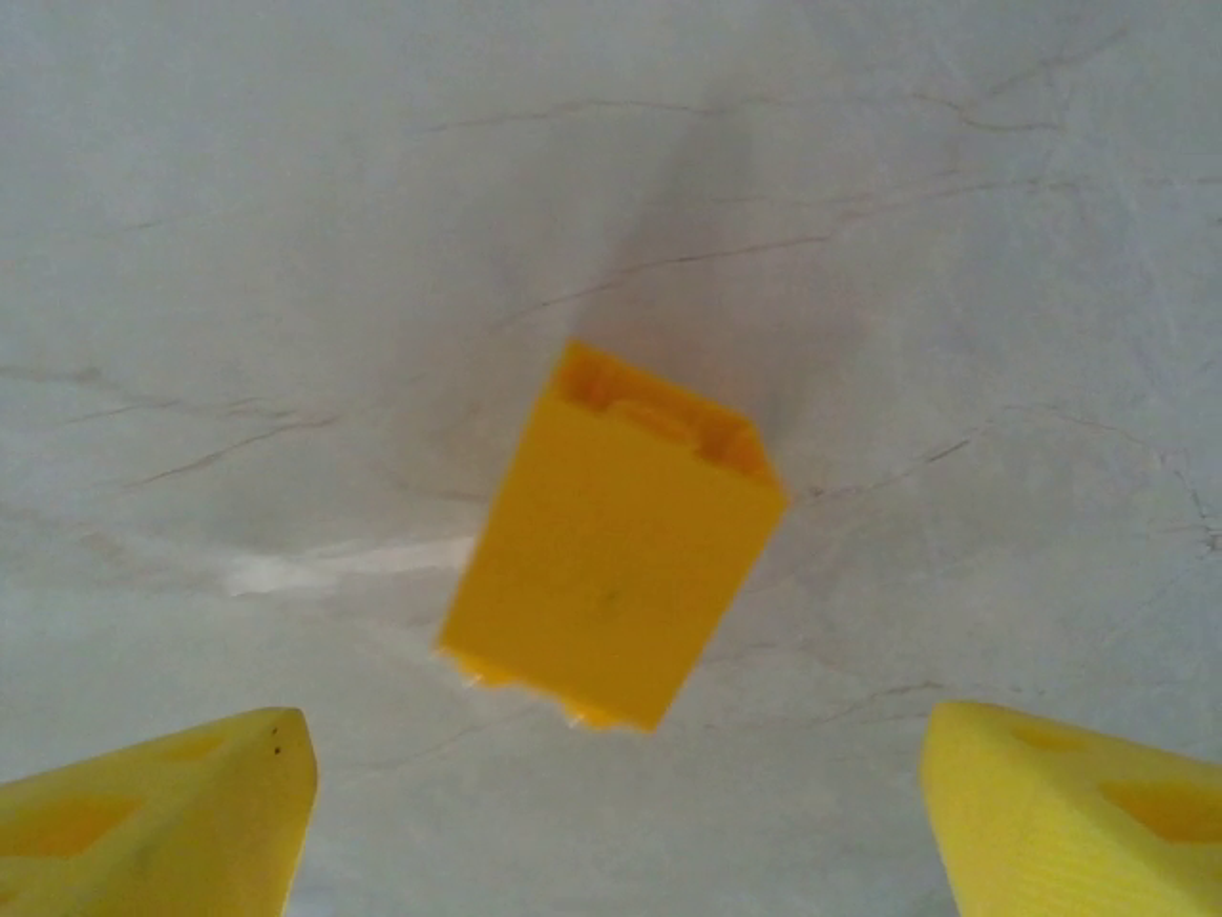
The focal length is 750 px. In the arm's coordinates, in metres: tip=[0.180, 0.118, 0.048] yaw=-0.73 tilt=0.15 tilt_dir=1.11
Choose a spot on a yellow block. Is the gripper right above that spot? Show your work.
Yellow block: at (638, 507)
Where the gripper would land: (615, 710)
Error right in the image ≈ 0.003 m
Error up in the image ≈ 0.030 m
Image right, in the arm's axes = (cos(yaw), sin(yaw)) = (cos(-0.73), sin(-0.73)) = (0.745, -0.667)
Image up, in the arm's axes = (-sin(yaw), cos(yaw)) = (0.667, 0.745)
Move = error right × image right + error up × image up = 0.003 × (0.745, -0.667) + 0.030 × (0.667, 0.745) = (0.022, 0.020) m
New position = tip + move = (0.180, 0.118) + (0.022, 0.020) = (0.202, 0.138) m
Length of the move = √(0.022² + 0.020²) = 0.030 m
Lined up (within 0.02 m)? 0.030 ≥ 0.02, so no
